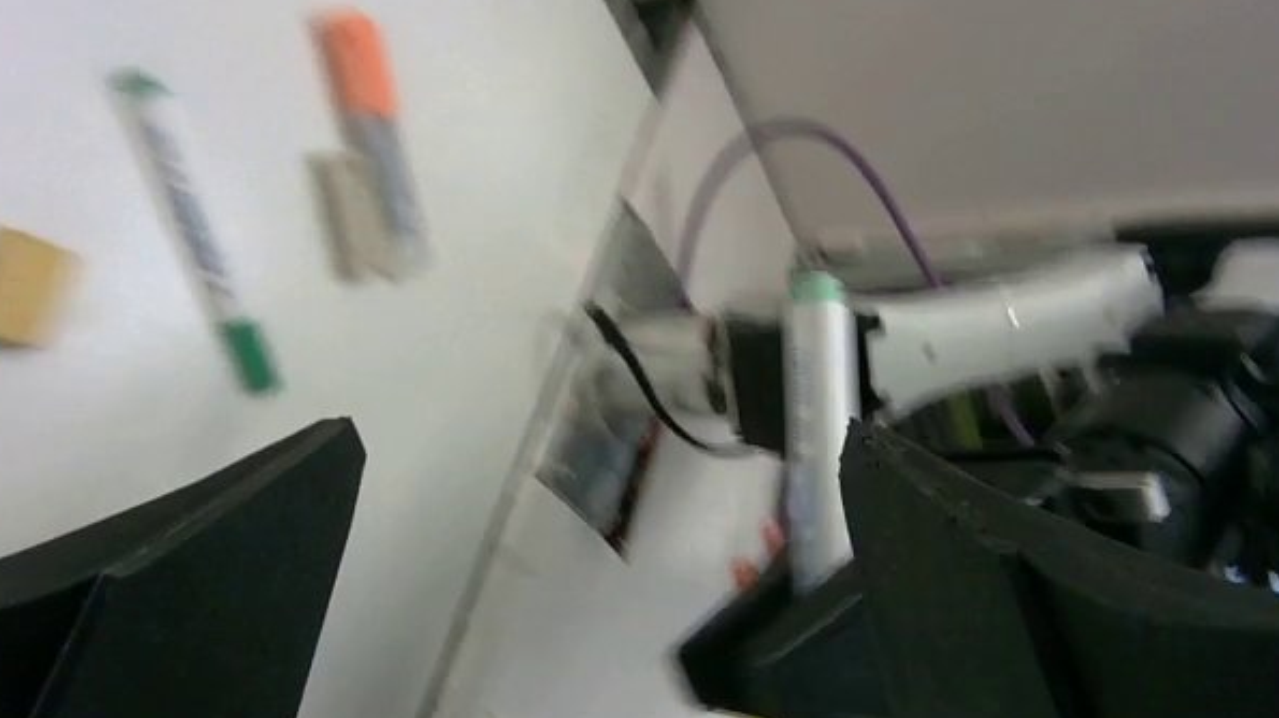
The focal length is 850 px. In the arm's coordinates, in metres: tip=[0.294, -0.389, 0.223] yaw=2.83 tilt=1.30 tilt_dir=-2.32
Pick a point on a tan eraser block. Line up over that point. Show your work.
Tan eraser block: at (11, 280)
Spot straight below the gripper: (41, 467)
Error right in the image ~ -0.019 m
Error up in the image ~ 0.054 m
Image right, in the arm's axes = (cos(yaw), sin(yaw)) = (cos(2.83), sin(2.83)) = (-0.952, 0.307)
Image up, in the arm's axes = (-sin(yaw), cos(yaw)) = (-0.307, -0.952)
Move = error right * image right + error up * image up = -0.019 * (-0.952, 0.307) + 0.054 * (-0.307, -0.952) = (0.002, -0.057) m
New position = tip + move = (0.294, -0.389) + (0.002, -0.057) = (0.296, -0.446) m
Length of the move = sqrt(0.002**2 + (-0.057)**2) = 0.057 m
Lined up already (within 0.02 m)? 0.057 >= 0.02, so no
